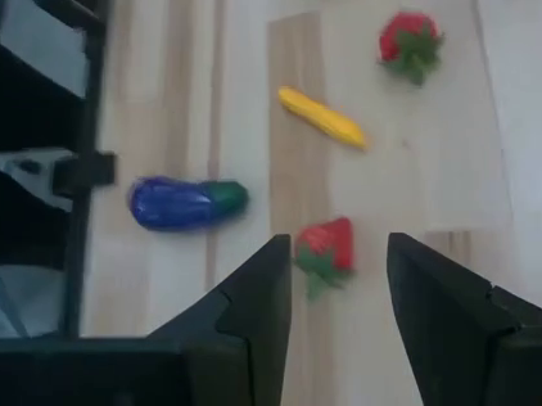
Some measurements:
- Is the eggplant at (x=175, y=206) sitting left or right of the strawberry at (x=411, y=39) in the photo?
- left
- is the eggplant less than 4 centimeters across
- yes
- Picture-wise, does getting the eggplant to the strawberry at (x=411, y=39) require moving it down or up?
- up
